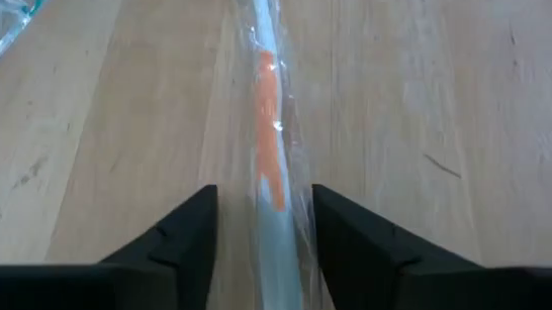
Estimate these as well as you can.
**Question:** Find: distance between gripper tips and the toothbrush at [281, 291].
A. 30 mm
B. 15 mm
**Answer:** A

